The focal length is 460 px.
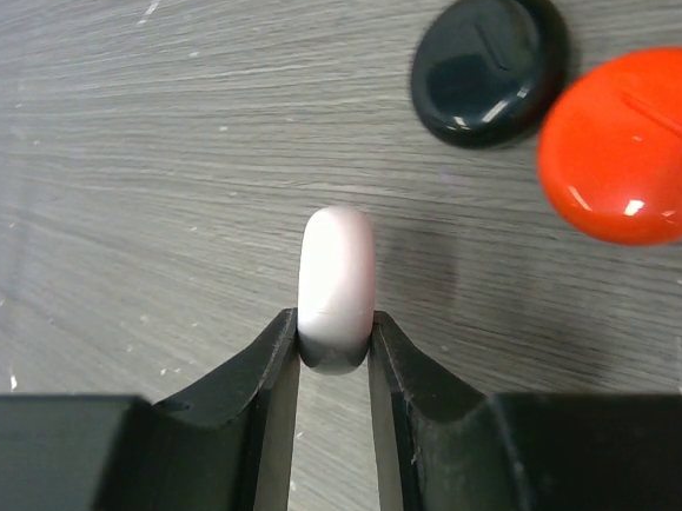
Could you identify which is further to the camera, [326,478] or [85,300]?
[85,300]

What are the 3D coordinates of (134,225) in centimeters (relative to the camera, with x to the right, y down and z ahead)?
(-12.1, -1.8, 27.1)

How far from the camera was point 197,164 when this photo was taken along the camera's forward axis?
0.24m

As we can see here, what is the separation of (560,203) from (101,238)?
27.0 cm

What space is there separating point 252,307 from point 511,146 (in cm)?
12.7

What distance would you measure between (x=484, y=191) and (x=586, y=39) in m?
0.05

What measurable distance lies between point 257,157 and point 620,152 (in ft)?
0.49

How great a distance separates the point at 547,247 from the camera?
0.14 metres

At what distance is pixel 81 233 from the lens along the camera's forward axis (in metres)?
0.31

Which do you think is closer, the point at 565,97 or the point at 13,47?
the point at 565,97

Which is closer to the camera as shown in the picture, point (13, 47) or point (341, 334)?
point (341, 334)

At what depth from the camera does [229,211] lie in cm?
22.4

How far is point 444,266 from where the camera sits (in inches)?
6.21

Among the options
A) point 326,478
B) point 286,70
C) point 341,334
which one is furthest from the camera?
point 286,70

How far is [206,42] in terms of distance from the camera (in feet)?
0.80

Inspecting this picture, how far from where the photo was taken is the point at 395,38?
17.7 cm

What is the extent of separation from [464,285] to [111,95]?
0.27 metres

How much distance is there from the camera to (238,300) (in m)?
0.21

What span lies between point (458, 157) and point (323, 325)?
80 mm

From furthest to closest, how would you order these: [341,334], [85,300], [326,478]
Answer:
[85,300], [326,478], [341,334]

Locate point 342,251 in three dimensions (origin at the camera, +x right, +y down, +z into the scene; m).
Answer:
(0.000, -0.001, 0.119)

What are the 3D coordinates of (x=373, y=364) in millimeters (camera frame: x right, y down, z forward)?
(8, 28, 118)

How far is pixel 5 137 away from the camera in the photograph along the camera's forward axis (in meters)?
0.40
